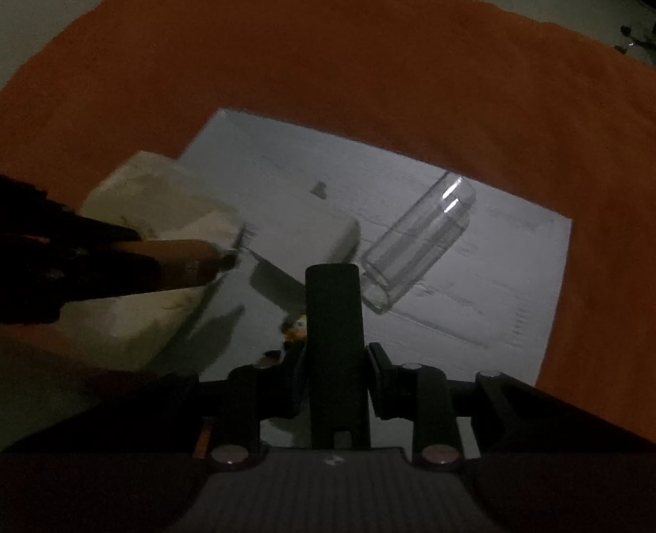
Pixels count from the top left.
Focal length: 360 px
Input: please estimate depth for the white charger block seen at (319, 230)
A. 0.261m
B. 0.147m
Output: A. 0.261m
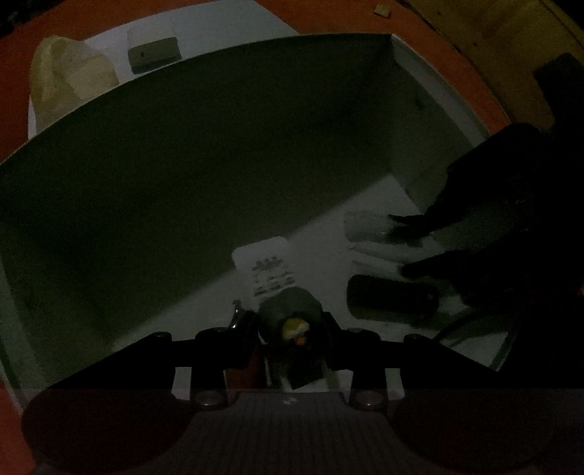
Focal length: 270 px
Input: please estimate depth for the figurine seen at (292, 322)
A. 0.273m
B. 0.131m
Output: B. 0.131m
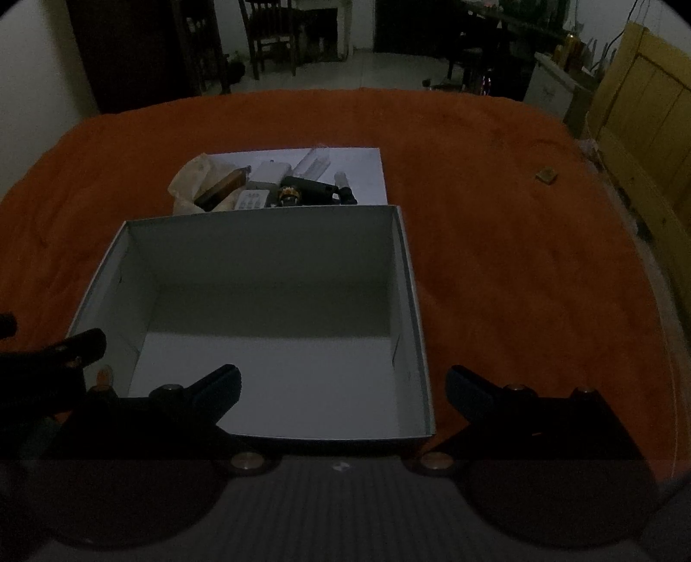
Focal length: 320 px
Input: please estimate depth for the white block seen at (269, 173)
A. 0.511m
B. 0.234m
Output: A. 0.511m
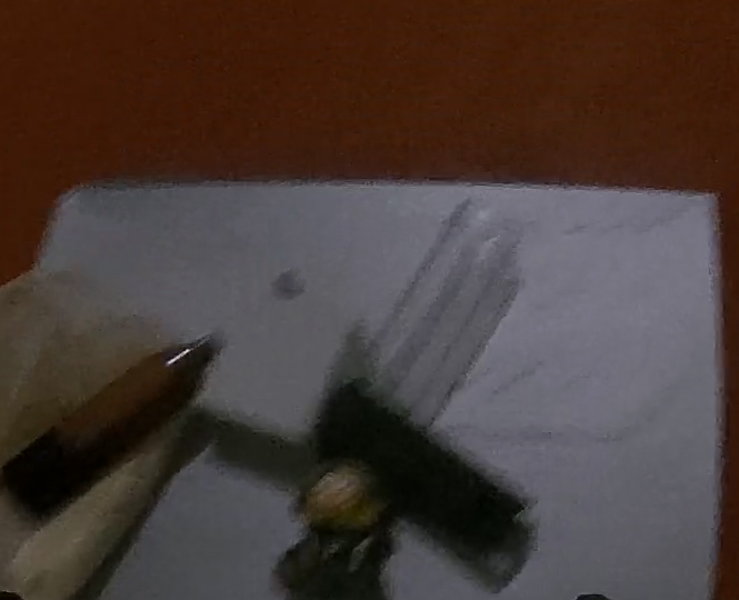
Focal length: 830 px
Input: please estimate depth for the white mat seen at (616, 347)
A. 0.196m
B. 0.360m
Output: B. 0.360m
